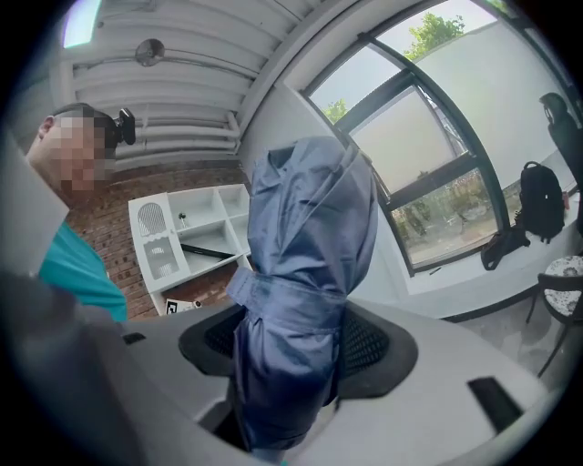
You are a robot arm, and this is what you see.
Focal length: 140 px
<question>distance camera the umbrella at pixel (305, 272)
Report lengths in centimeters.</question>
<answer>I'd estimate 6.9 cm.</answer>
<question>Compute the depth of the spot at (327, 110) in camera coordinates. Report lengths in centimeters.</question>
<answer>Approximately 110.6 cm.</answer>
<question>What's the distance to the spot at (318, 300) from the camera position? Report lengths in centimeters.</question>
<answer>Depth: 6.8 cm.</answer>
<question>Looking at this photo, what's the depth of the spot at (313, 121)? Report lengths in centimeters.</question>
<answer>That's 95.5 cm.</answer>
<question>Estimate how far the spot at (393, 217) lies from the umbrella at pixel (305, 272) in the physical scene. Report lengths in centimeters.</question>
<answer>Around 129.6 cm.</answer>
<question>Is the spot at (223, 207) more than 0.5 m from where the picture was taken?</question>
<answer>yes</answer>
